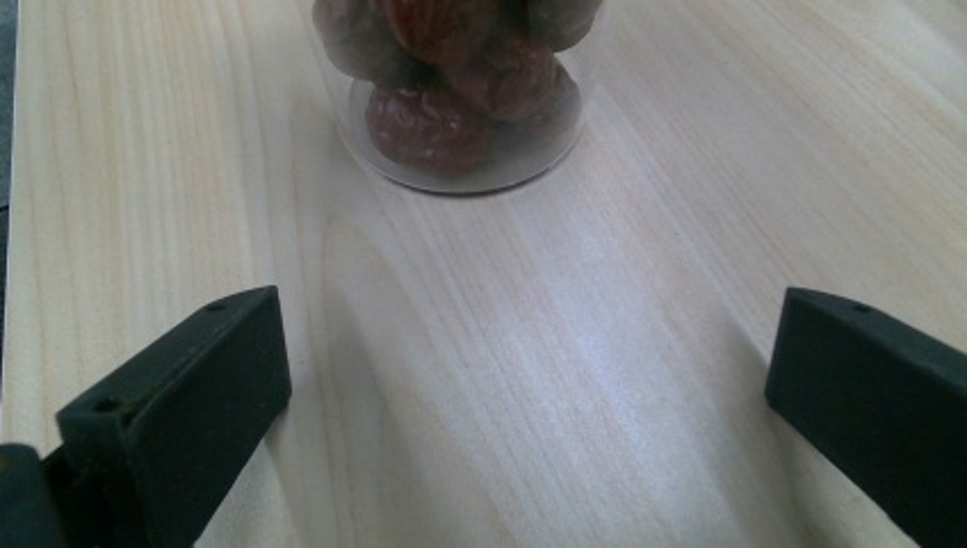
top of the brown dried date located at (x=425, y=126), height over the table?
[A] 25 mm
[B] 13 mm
A
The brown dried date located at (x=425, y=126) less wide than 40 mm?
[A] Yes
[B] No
A
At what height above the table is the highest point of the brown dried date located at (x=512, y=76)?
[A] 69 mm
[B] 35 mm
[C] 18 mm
B
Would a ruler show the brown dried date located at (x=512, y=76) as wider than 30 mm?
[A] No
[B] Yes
A
